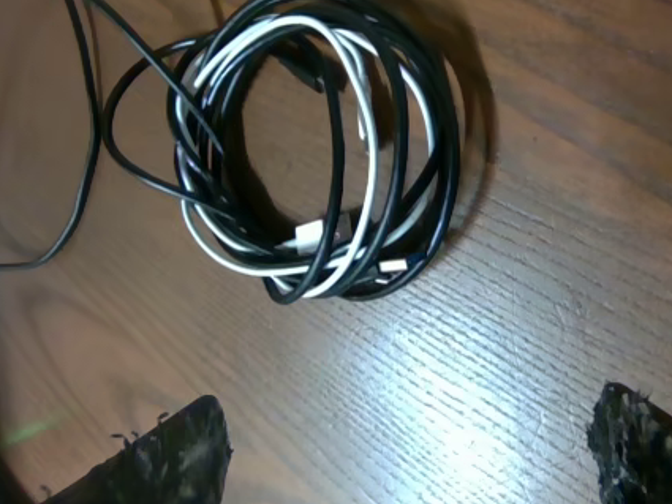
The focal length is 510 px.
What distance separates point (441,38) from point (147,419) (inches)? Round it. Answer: 11
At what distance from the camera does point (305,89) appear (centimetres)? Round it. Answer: 22
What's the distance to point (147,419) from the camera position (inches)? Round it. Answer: 13
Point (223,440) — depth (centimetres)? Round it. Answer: 10
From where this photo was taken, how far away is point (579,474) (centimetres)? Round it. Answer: 18
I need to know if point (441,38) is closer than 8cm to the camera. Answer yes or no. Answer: No
